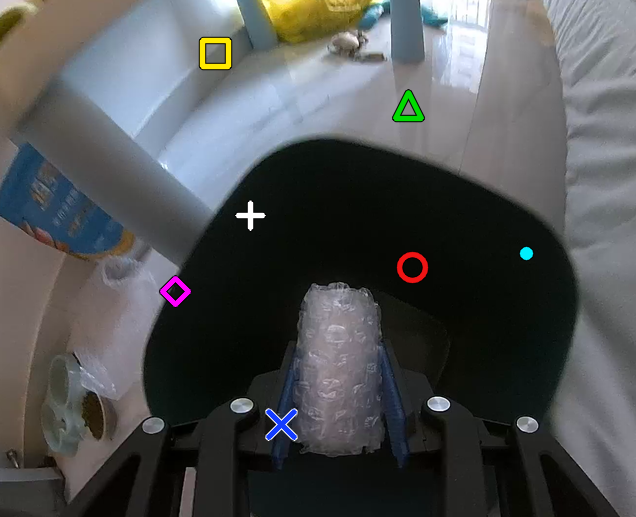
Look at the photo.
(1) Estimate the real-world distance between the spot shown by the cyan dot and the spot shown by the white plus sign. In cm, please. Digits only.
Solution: 18.1
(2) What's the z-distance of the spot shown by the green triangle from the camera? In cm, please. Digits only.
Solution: 54.8
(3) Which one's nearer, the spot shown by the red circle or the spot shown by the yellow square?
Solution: spot shown by the red circle
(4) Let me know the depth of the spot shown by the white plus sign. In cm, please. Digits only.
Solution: 20.0
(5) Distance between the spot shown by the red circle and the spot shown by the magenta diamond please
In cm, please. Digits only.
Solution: 22.0
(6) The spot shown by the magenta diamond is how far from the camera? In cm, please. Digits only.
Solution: 17.1
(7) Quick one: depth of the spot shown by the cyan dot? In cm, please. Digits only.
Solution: 15.3
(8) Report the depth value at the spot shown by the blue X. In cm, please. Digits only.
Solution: 7.5
